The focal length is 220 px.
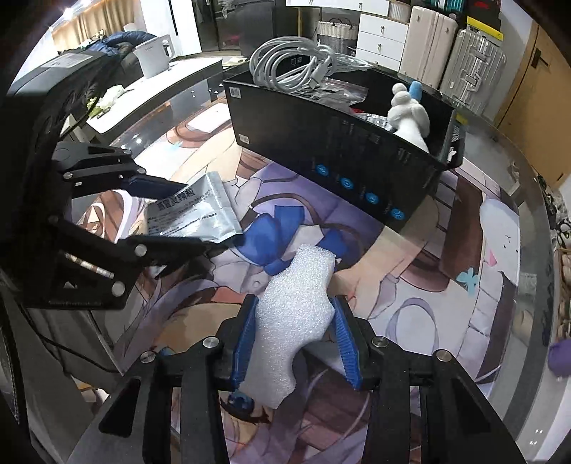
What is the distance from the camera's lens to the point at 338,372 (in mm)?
114

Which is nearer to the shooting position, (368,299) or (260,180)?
(368,299)

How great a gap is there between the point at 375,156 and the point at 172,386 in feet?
0.501

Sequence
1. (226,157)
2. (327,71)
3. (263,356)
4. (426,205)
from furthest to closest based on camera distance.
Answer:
(226,157) > (426,205) > (327,71) > (263,356)

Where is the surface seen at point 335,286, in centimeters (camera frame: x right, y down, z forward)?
(2.6, 2.5, 13.8)

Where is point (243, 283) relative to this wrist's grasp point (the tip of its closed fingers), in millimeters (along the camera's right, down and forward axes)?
(-35, -13, 9)

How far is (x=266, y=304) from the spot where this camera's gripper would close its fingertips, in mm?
27

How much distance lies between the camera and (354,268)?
0.470ft

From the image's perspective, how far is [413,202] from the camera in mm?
123

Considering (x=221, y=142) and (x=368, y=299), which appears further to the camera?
(x=221, y=142)

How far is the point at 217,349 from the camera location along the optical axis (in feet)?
0.236

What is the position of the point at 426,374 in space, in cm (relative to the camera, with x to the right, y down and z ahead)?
(4.9, 4.7, 6.1)

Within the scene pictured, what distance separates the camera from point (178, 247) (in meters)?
0.124

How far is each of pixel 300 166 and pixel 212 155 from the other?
94 millimetres

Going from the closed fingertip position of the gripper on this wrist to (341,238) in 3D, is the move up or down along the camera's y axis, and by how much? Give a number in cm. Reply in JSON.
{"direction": "up", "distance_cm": 4.3}

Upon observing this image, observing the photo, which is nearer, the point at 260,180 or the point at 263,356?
the point at 263,356

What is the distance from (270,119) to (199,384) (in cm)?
16.5

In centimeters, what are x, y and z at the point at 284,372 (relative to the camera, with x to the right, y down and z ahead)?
(-0.5, 6.1, 9.4)

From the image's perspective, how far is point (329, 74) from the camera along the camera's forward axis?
13.5 cm

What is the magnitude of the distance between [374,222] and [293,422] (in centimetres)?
14.9

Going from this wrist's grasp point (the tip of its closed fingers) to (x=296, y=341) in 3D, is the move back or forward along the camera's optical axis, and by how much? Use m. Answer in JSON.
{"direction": "back", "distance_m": 0.030}

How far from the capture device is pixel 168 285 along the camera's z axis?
5.40 inches

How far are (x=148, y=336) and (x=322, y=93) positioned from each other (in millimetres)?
234

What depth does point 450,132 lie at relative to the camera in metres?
0.108

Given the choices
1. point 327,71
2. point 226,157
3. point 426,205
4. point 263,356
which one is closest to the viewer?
point 263,356

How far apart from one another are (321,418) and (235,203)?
0.538ft

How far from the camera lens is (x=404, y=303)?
0.432 feet
